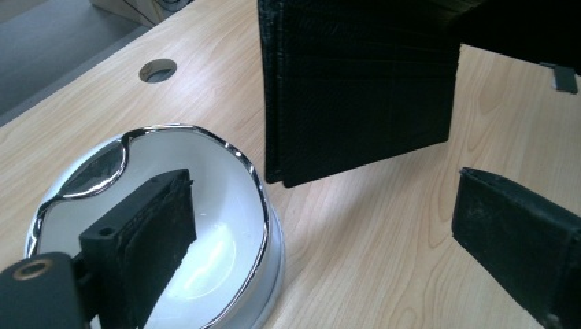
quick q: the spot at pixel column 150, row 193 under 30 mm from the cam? no
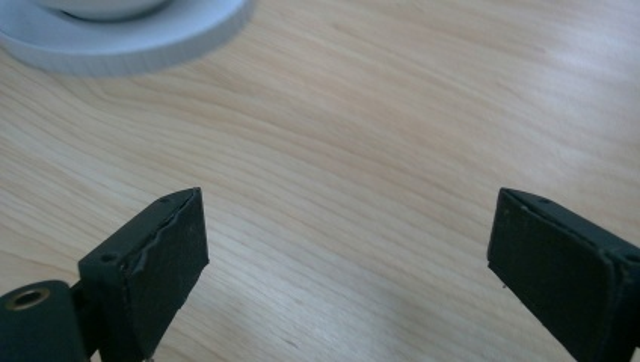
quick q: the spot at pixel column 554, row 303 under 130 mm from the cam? yes
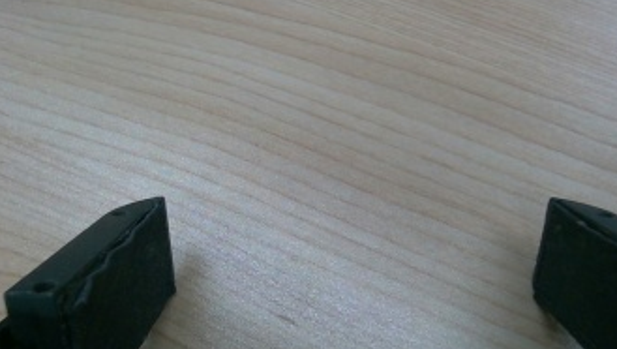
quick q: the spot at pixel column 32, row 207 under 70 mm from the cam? no
